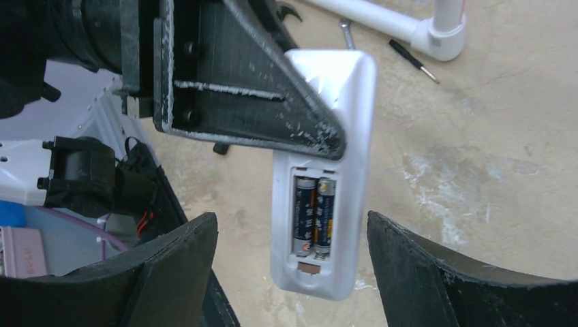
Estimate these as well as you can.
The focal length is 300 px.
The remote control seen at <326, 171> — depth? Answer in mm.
137mm
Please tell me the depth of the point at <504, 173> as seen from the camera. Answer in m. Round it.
0.27m
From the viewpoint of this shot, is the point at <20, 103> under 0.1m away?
No
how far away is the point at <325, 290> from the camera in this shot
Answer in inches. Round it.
6in
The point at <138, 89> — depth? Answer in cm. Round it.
13cm
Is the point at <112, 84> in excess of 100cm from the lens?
No
